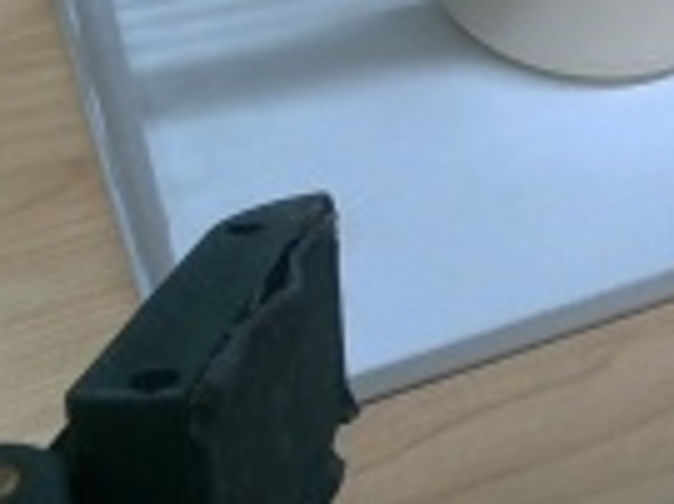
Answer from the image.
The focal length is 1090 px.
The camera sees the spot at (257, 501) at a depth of 0.082 m.
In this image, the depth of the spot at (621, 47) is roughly 0.248 m.
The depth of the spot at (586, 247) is 0.226 m.
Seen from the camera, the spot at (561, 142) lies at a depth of 0.246 m.
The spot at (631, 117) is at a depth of 0.251 m.
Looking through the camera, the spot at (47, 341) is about 0.236 m away.
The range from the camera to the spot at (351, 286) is 0.223 m.
